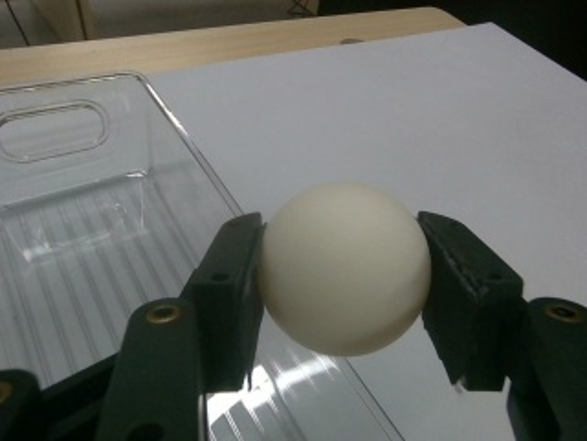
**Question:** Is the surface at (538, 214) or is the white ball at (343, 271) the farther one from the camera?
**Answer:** the surface at (538, 214)

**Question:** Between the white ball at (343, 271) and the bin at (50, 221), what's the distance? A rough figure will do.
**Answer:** approx. 22 centimeters

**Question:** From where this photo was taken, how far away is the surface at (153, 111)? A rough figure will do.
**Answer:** approx. 21 centimeters

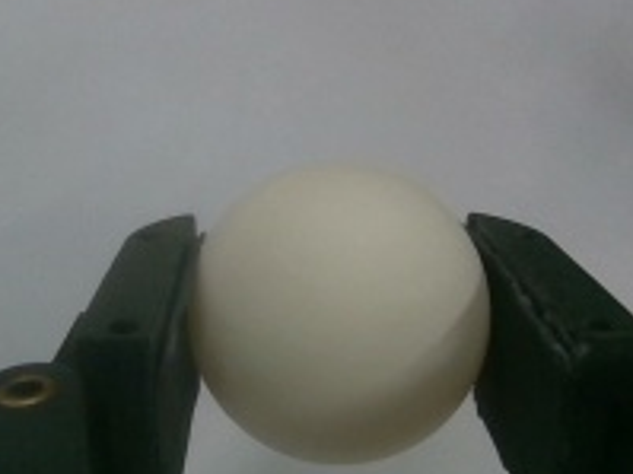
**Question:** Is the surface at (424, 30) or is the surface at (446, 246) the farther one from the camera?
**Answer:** the surface at (424, 30)

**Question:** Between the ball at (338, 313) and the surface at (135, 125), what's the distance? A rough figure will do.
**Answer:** approx. 18 centimeters

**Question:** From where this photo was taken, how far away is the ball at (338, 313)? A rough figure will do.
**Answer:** approx. 7 centimeters

